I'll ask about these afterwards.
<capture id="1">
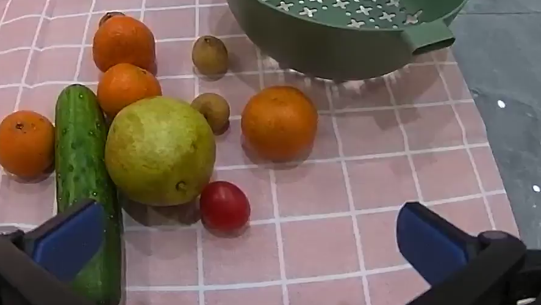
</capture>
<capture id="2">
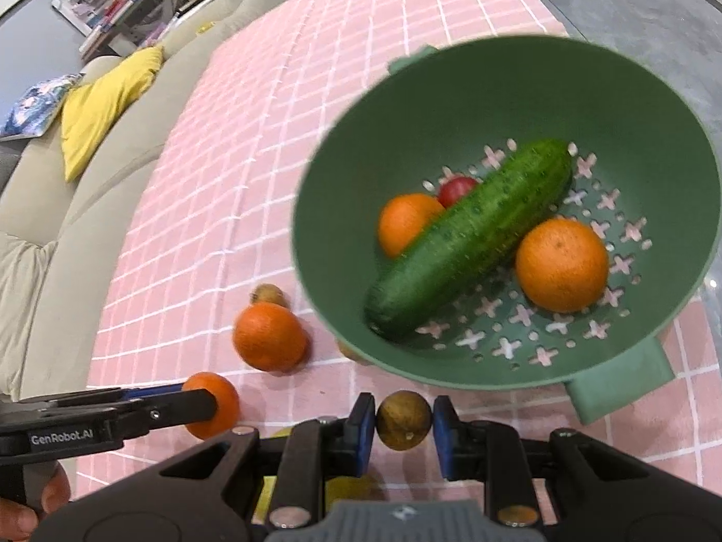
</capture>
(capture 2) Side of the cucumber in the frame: right.
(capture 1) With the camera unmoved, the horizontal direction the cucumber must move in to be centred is right.
